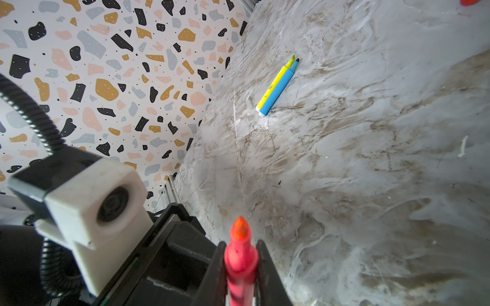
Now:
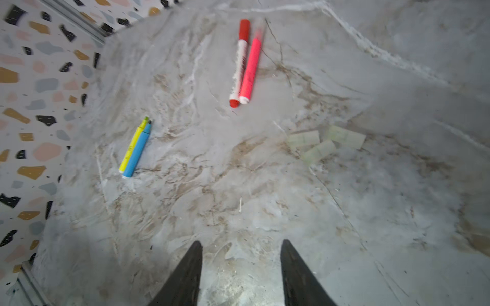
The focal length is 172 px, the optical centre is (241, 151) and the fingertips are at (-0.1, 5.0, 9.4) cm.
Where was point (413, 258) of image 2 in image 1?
out of view
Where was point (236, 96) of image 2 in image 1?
out of view
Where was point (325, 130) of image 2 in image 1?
out of view
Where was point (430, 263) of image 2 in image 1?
out of view
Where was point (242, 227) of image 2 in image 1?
[463, 180]
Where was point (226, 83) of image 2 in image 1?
out of view
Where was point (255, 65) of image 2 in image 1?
out of view
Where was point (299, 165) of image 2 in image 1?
out of view
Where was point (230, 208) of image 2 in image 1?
[432, 150]
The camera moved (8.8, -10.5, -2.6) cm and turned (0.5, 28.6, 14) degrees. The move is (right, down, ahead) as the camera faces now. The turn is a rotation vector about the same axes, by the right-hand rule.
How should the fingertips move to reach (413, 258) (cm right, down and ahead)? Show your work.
Same point in image 1: out of view, so can't triangulate
Estimated depth ≈ 15.2 cm
Right of the camera ≈ 15.2 cm
Down from the camera ≈ 8.9 cm
From the fingertips = (right, down, depth) - fingertips = (15.2, 8.9, 15.2) - (-0.1, 5.0, 9.4) = (15.3, 3.9, 5.8) cm
Between the fingers? no
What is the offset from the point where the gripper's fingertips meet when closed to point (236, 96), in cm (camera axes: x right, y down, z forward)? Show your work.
Same point in image 1: out of view, so can't triangulate
Estimated depth ≈ 26.3 cm
Right of the camera ≈ -0.7 cm
Down from the camera ≈ -7.9 cm
From the fingertips = (right, down, depth) - fingertips = (-0.7, -7.9, 26.3) - (-0.1, 5.0, 9.4) = (-0.6, -12.9, 16.9) cm
Between the fingers? no
